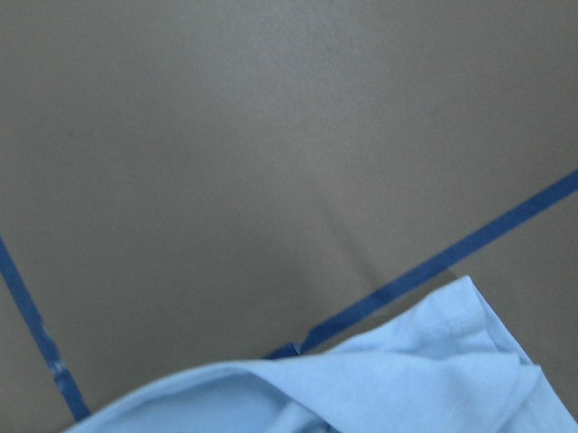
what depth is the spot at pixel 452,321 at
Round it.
8 inches
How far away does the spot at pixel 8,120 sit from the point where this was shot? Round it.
10 inches
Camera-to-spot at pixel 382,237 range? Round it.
9 inches
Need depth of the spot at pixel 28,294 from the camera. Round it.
10 inches
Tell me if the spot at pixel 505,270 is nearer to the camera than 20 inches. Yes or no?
Yes
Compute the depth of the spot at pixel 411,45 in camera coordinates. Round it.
10 inches
